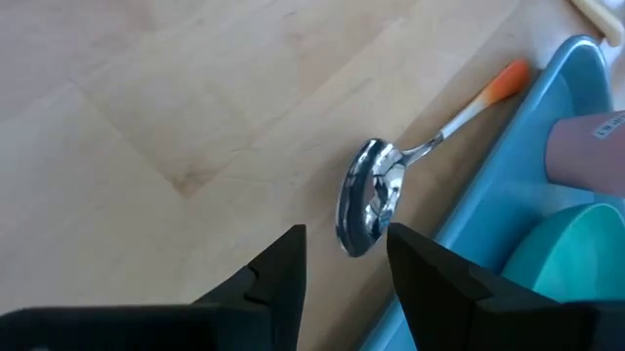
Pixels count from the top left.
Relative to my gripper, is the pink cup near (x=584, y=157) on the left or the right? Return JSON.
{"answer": "right"}
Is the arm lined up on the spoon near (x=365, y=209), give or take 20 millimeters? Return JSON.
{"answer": true}
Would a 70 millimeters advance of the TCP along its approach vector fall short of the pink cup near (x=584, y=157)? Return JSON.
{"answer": true}
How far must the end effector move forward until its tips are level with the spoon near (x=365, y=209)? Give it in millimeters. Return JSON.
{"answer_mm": 9}
